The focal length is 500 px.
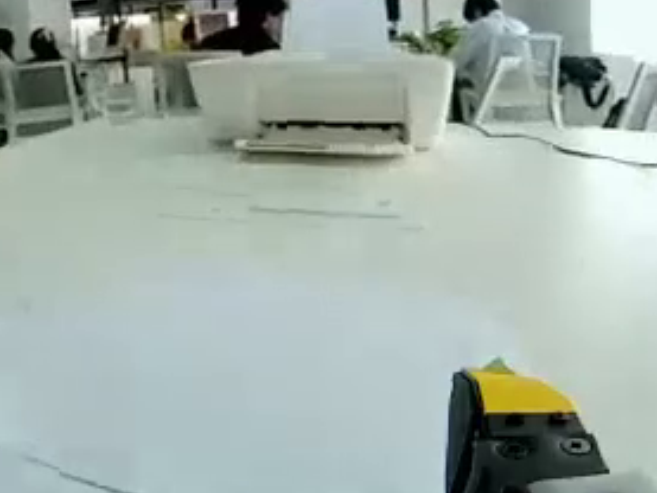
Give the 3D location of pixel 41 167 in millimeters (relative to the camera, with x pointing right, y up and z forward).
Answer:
(-425, 111, 649)

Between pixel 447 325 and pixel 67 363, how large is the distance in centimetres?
22.4

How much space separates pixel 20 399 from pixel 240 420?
0.109 meters

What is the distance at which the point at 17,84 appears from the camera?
8.211ft

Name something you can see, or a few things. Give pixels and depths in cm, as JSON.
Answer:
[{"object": "white printer", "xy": [323, 103], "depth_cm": 78.3}]

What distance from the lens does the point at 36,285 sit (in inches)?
12.31

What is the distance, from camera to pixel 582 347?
11.13 inches

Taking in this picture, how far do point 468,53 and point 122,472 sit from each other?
3018 millimetres

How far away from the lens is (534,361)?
0.273 metres

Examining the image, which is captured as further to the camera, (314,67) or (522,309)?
(314,67)

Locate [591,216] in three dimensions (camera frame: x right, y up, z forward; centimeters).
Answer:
(29.1, 1.7, 49.1)

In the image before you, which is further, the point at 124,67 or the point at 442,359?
the point at 124,67

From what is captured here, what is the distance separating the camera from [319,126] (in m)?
0.817

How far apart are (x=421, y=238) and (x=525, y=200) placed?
0.592ft

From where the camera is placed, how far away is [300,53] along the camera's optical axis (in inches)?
37.04

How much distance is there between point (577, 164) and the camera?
0.693 m

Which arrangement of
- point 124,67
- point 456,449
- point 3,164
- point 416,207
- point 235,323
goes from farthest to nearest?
point 124,67 > point 3,164 > point 416,207 > point 235,323 > point 456,449

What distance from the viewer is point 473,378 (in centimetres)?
11.0
